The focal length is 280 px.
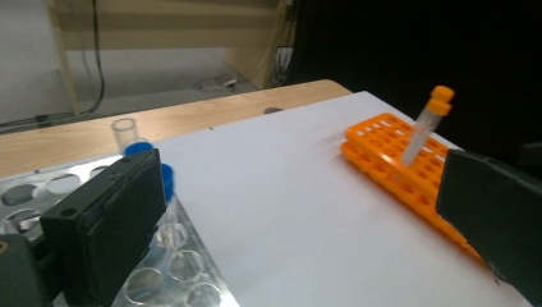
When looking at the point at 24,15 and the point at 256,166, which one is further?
the point at 24,15

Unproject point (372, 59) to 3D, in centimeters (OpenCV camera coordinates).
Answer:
(46.8, -43.1, 127.0)

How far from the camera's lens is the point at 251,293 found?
23.0 cm

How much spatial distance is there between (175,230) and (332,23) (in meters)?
1.42

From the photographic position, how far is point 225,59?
2.28m

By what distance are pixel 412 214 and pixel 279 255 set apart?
190mm

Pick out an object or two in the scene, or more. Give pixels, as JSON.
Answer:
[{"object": "uncapped clear tube", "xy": [124, 133]}]

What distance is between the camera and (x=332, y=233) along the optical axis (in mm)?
299

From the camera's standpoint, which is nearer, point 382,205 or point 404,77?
point 382,205

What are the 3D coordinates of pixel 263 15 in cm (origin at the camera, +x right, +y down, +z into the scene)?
(-4.1, -83.4, 167.9)

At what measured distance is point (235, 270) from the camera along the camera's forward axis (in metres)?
0.24

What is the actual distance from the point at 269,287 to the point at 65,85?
1578 millimetres

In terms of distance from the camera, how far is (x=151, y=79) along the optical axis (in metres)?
1.84

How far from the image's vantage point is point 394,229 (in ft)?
1.06

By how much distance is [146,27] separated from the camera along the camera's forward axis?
1353 mm

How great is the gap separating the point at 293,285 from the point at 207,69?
211.6 centimetres

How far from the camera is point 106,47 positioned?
1.30m

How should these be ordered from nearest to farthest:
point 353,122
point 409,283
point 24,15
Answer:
point 409,283, point 353,122, point 24,15
